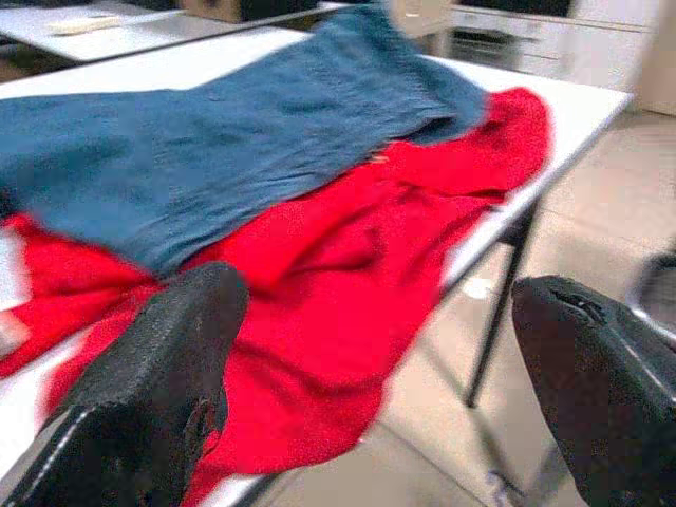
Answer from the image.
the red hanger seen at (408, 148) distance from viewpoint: red hanger not found
